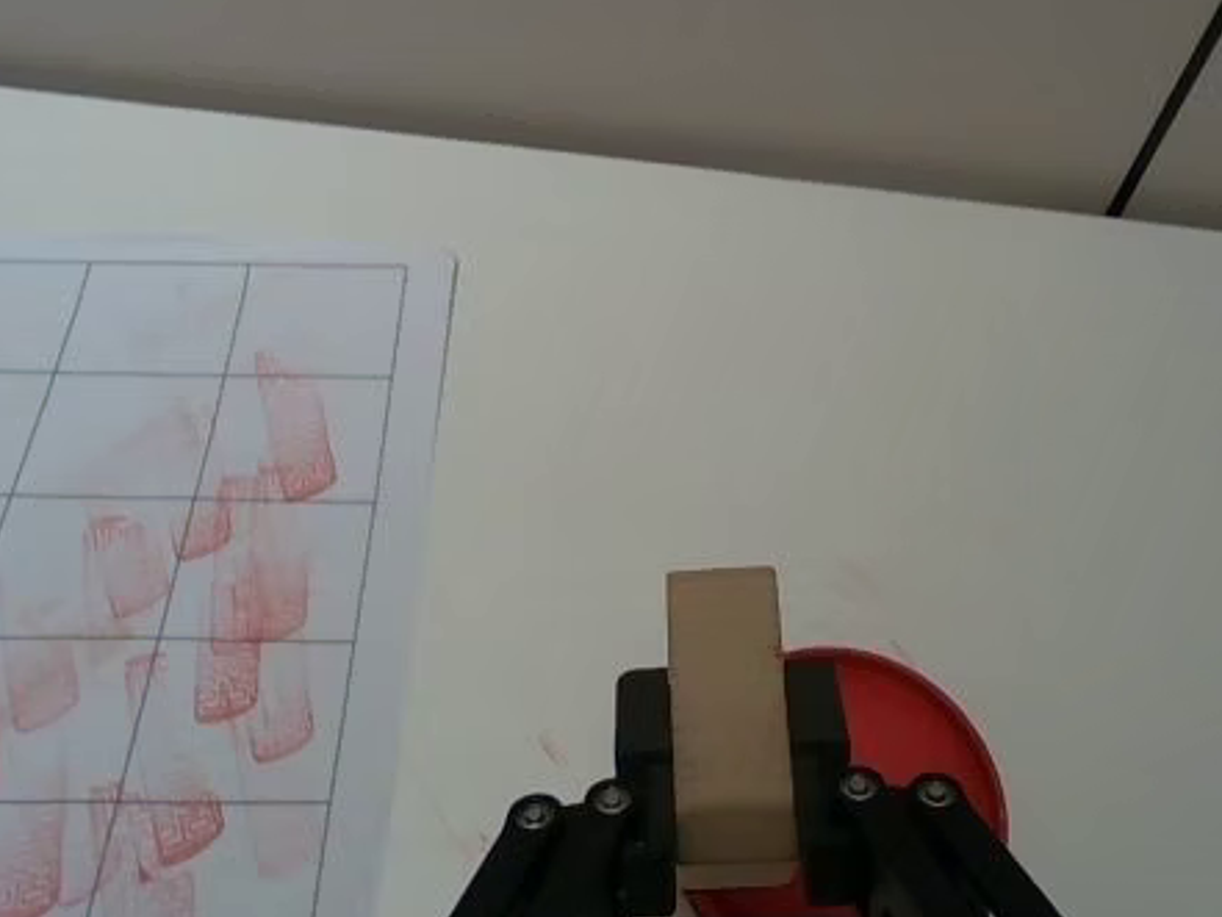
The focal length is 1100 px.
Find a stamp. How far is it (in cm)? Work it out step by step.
Pixel: (730, 707)
Opposite edges: (717, 568), (740, 886)
Size in pixels = √((740 − 717)² + (886 − 568)²) = 319 px
Real size ≈ 4.7 cm
Distance = focal length × real size ÷ size in pixels = 1100 × 4.7 ÷ 319 = 16.2 cm
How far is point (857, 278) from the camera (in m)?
0.279
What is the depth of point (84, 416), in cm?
24.8
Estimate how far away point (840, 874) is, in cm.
15.2
